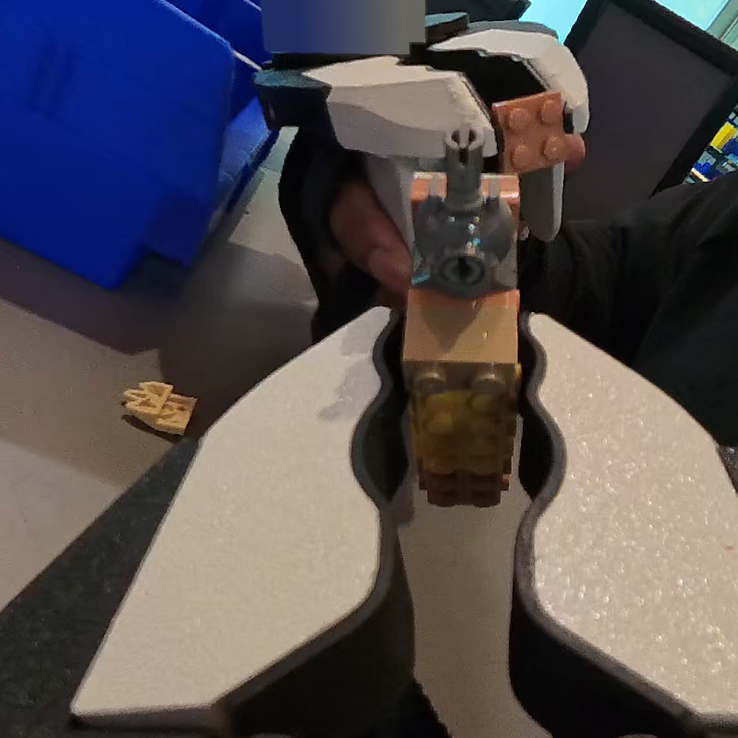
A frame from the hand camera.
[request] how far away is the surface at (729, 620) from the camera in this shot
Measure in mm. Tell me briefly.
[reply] 66 millimetres, roughly.
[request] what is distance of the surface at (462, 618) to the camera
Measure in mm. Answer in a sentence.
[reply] The camera is 231 millimetres from the surface at (462, 618).
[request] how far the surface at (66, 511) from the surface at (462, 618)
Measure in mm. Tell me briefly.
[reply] Straight line: 124 millimetres.
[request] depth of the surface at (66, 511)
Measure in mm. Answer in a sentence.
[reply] I'd estimate 191 millimetres.
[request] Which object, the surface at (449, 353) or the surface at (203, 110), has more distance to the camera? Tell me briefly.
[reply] The surface at (203, 110), I'd say.
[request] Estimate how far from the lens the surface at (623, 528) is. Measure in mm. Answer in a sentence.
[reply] The surface at (623, 528) sits about 77 millimetres away.
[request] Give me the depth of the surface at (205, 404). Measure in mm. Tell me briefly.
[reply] Approximately 250 millimetres.
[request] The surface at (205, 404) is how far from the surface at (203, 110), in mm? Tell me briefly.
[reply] Looks like 94 millimetres.
